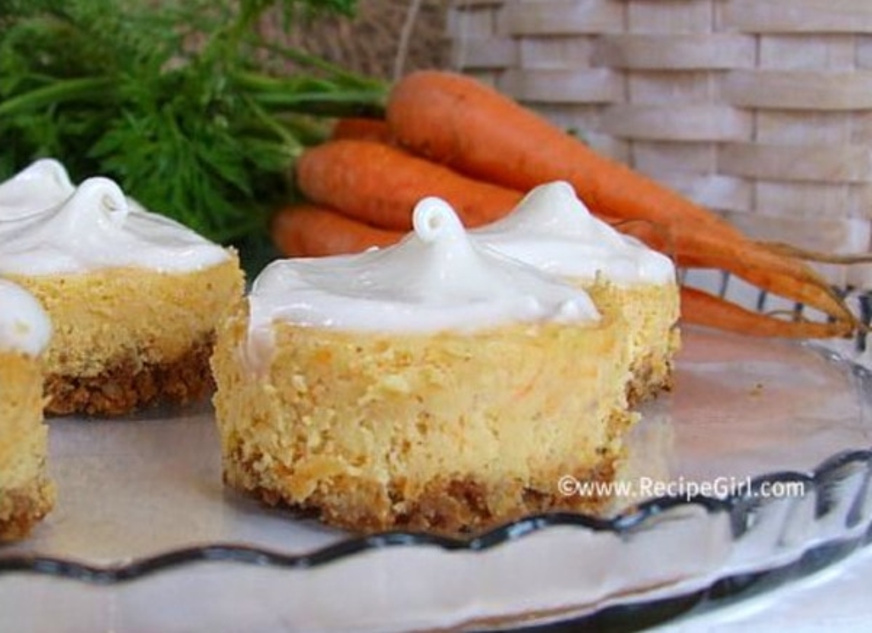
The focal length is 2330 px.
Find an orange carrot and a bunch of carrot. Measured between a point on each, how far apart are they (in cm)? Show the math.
Orange carrot: pixel (526, 150), depth ≈ 49.3 cm
Bunch of carrot: pixel (496, 180), depth ≈ 49.9 cm
Offset in the image plane ≈ 0.9 cm
Depth offset = 49.9 − 49.3 = 0.6 cm
Total distance = √(offset in the image plane² + depth offset²) = √(0.9² + 0.6²) = 1.1 cm
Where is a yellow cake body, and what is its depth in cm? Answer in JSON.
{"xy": [419, 385], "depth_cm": 32.9}
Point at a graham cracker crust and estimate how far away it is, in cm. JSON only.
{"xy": [436, 501], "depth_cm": 33.4}
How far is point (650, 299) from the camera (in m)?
0.401
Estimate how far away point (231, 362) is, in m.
0.348
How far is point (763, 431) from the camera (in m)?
0.375
